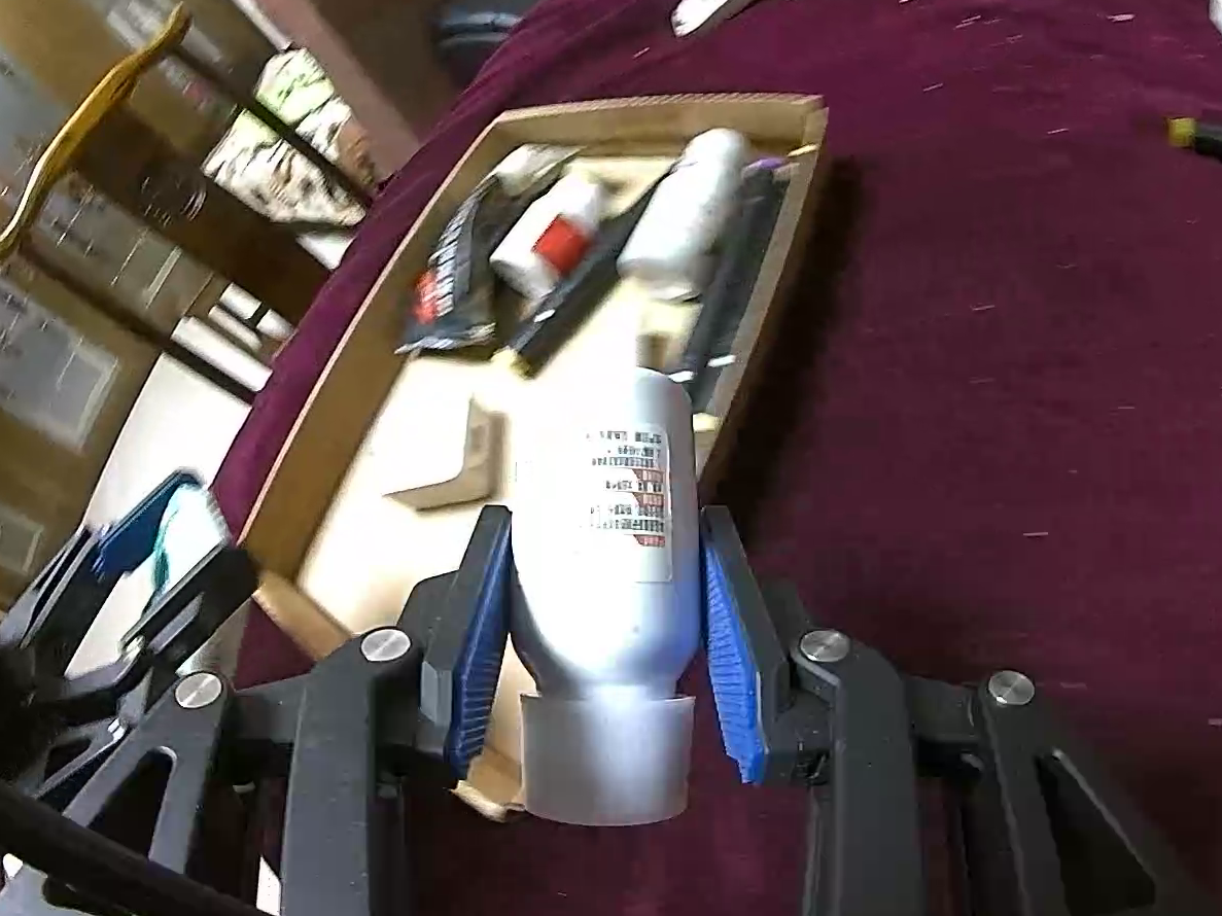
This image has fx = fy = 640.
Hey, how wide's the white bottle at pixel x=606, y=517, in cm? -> approx. 3.0cm
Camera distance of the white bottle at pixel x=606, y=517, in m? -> approx. 0.098m
